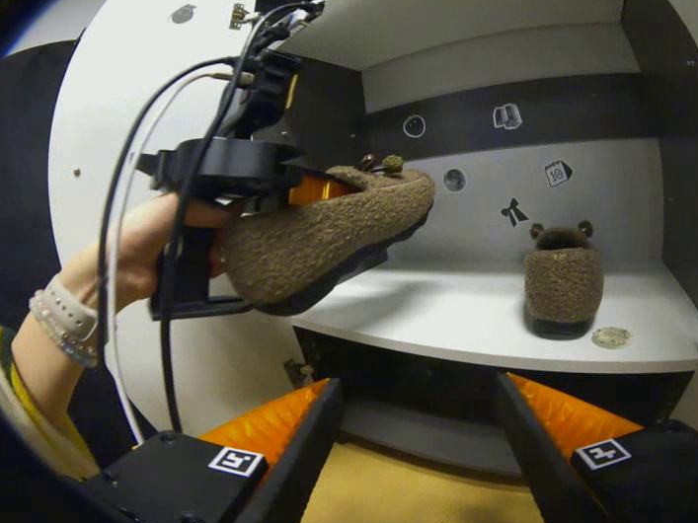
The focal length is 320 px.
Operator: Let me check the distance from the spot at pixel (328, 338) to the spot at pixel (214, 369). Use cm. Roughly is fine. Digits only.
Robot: 19
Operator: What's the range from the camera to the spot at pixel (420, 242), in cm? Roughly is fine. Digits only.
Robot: 56
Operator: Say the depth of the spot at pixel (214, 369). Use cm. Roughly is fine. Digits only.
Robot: 33
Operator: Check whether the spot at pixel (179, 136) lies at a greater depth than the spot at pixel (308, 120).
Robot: no
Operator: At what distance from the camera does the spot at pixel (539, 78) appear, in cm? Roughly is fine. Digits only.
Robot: 33
